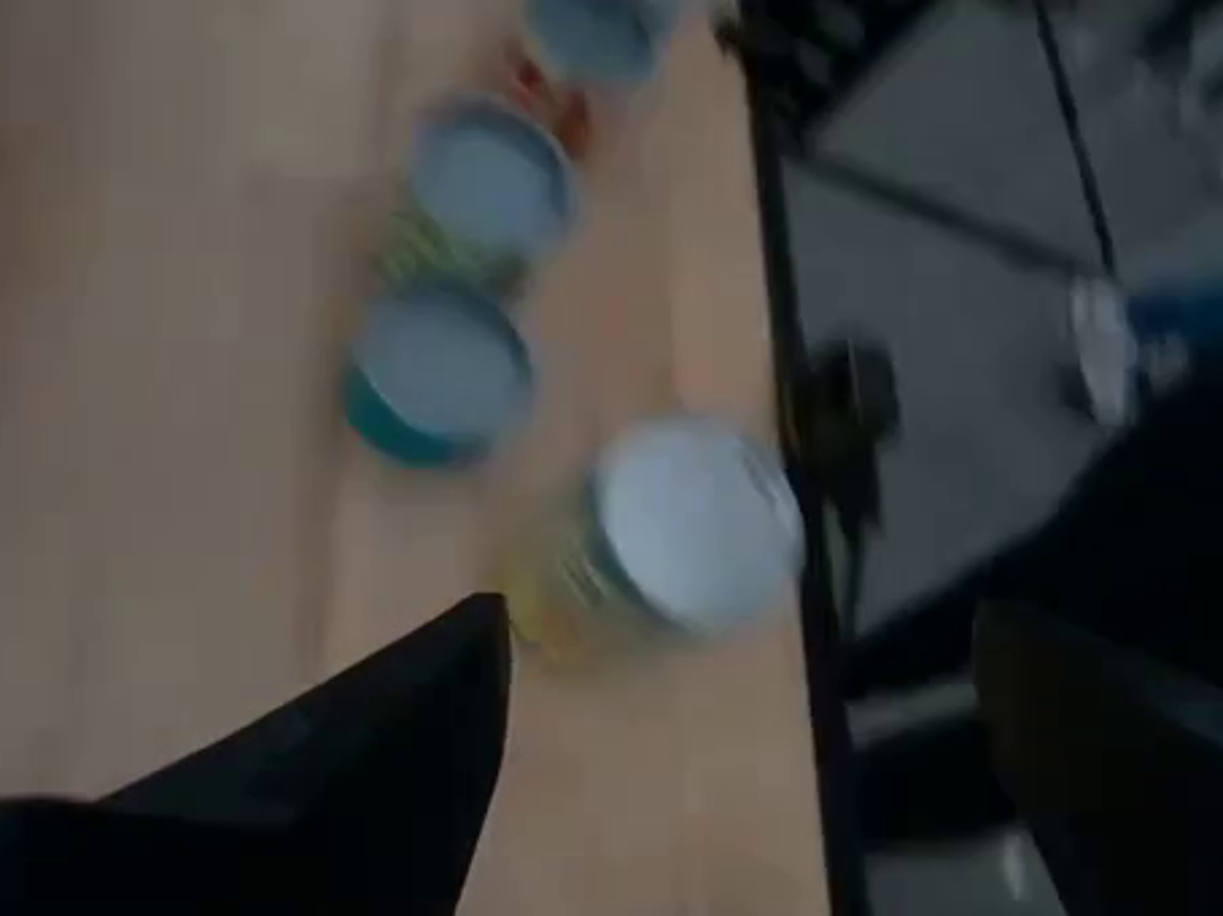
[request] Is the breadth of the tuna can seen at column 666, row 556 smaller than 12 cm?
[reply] yes
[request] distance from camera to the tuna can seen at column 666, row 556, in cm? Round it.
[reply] It's about 25 cm away.
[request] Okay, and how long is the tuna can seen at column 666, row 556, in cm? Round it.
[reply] About 9 cm, I think.
